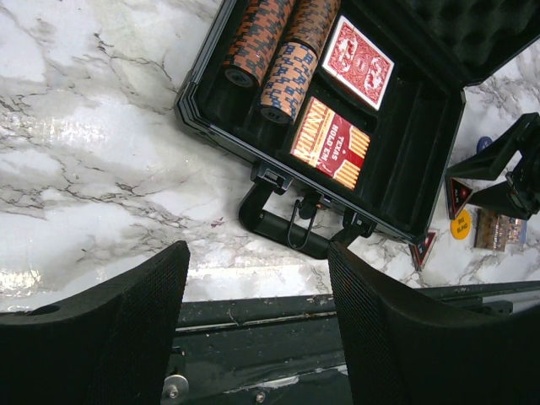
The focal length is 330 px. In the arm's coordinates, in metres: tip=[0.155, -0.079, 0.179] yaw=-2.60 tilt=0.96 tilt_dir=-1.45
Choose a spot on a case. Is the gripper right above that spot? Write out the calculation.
Case: pixel (445, 45)
Going straight down, the gripper lands at: (170, 222)
Gap right in the picture ≈ 0.301 m
Gap up in the picture ≈ 0.200 m
Picture right, in the arm's axes = (cos(yaw), sin(yaw)) = (cos(-2.60), sin(-2.60)) = (-0.857, -0.516)
Picture up, in the arm's axes = (-sin(yaw), cos(yaw)) = (0.516, -0.857)
Move = gap right × picture right + gap up × picture up = 0.301 × (-0.857, -0.516) + 0.200 × (0.516, -0.857) = (-0.155, -0.327) m
Goal = tip + move = (0.155, -0.079) + (-0.155, -0.327) = (0.000, -0.406) m
Length of the move = √((-0.155)² + (-0.327)²) = 0.362 m
Lined up (within 0.02 m)? 0.362 ≥ 0.02, so no
